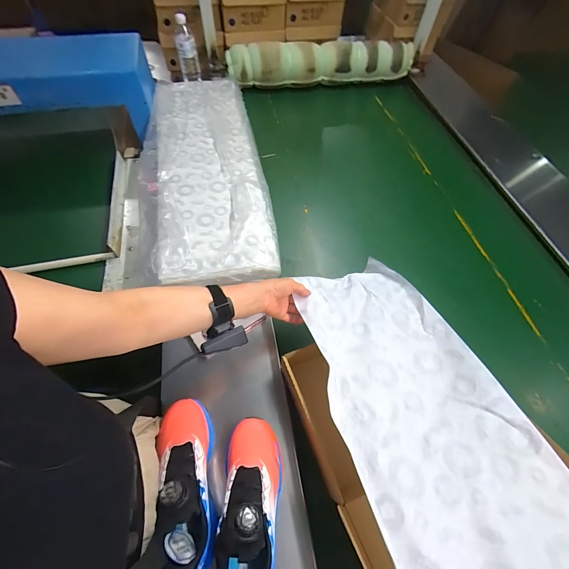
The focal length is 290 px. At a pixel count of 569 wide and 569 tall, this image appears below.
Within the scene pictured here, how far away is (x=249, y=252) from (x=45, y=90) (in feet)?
2.756

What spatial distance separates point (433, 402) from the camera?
0.455 m

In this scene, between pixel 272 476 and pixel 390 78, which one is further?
pixel 390 78

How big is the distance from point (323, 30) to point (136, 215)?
115.6cm

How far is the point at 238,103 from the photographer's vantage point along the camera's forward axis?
101.9 cm

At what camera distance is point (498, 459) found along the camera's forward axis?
0.395m

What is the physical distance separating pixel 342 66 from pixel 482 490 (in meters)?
1.456

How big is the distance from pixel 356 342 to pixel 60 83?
1.134 meters

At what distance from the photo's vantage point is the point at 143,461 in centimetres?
37.2

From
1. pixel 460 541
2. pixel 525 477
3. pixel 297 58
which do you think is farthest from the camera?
pixel 297 58

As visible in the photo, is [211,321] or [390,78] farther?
[390,78]

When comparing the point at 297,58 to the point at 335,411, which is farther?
the point at 297,58

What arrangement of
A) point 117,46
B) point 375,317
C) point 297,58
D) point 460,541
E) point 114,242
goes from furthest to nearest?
point 297,58, point 117,46, point 114,242, point 375,317, point 460,541

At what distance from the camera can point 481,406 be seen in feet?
1.436

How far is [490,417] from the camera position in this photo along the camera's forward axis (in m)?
0.425

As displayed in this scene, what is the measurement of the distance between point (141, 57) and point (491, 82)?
1.848 metres

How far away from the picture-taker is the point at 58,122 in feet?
3.647

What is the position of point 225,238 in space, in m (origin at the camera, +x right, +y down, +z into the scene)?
(-0.144, -0.113, 0.701)

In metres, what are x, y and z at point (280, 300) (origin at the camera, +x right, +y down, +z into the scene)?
(-0.007, 0.028, 0.523)

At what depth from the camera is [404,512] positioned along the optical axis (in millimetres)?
353

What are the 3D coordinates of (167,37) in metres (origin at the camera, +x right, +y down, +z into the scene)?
(-0.458, -0.969, 1.129)

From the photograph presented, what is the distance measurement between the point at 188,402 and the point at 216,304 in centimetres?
20.5

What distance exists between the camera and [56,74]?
860 millimetres
